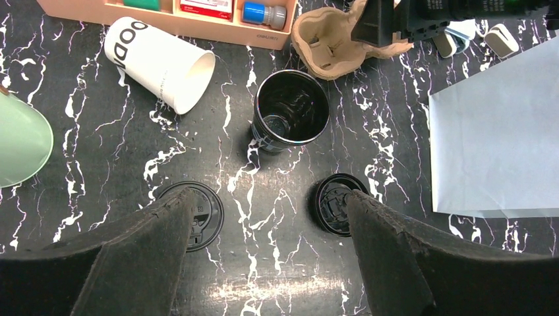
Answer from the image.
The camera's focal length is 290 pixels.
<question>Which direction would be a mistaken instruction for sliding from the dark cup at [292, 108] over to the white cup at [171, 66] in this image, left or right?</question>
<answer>Right.</answer>
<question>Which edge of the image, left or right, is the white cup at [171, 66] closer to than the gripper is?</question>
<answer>Left.</answer>
